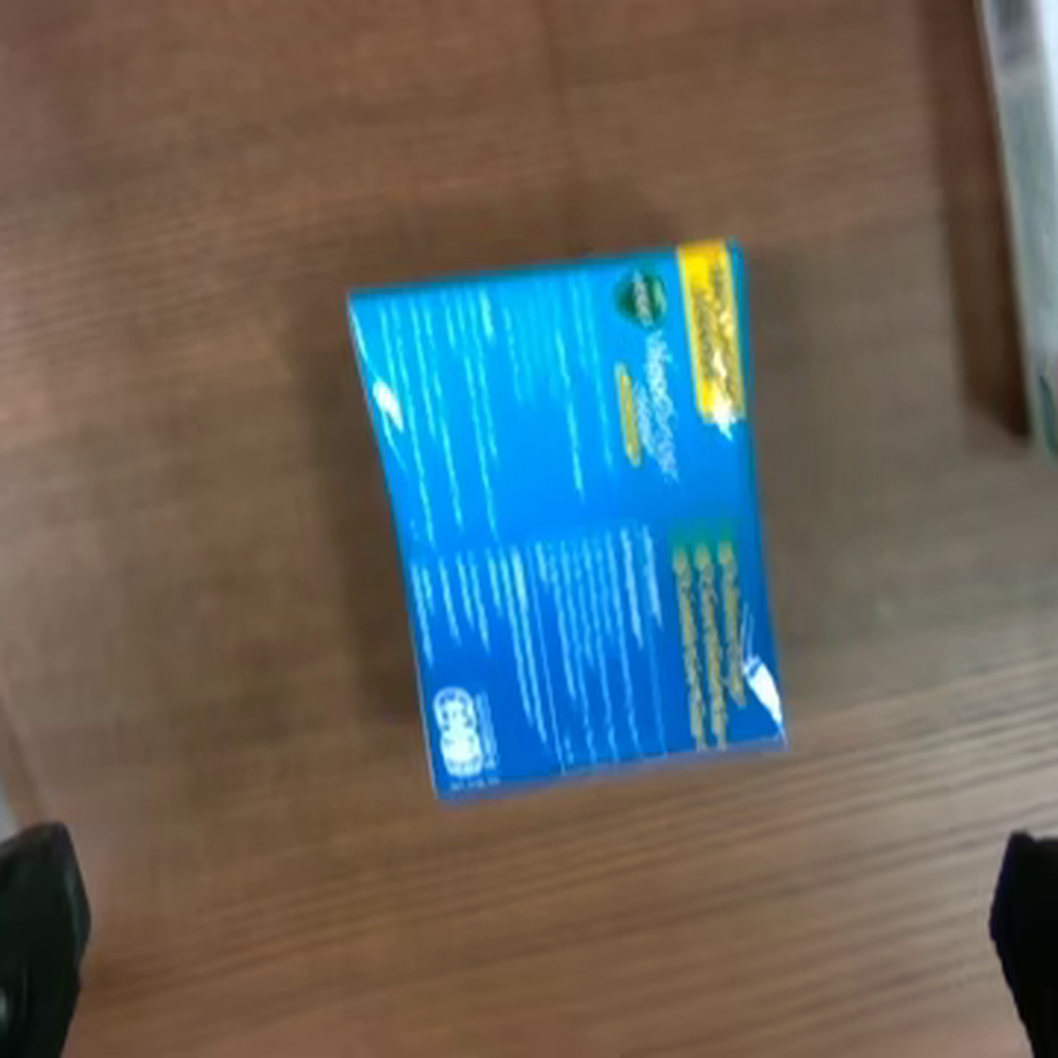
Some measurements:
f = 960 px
**Question:** Before I do anything, I need to know how wide the blue box at pixel x=556, y=371 is. Report lengths in centimetres. No need to be exact.
**Answer:** 8 cm

**Question:** What is the maximum extent of the blue box at pixel x=556, y=371 in centimetres? No need to be exact.
**Answer:** 11 cm

**Question:** Estimate the camera's range to the blue box at pixel x=556, y=371. Report lengths in centimetres. No need to be exact.
**Answer:** 19 cm

